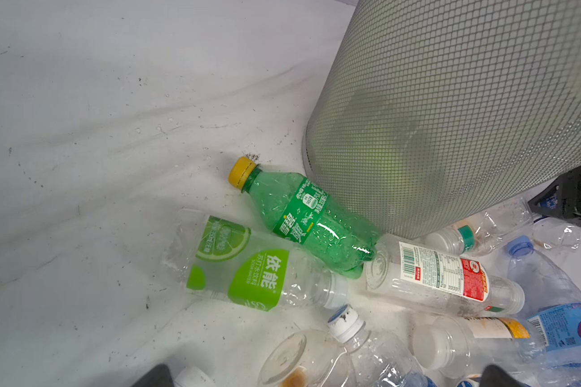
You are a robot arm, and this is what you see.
Which half, top or bottom, does the blue Pocari Sweat bottle located at (578,371) occupy after the frame is given a three-quarter turn clockwise?
Answer:
Top.
If the blue Pocari Sweat bottle located at (578,371) had been mistakenly moved to exactly where the yellow cap located at (243,167) is, which way would it need to go back in the image, right or left?
Answer:
Right.
If a right-to-left scan line sweeps across the photo, does it pass the gripper after or before the yellow cap located at (243,167)?
Answer:
Before.
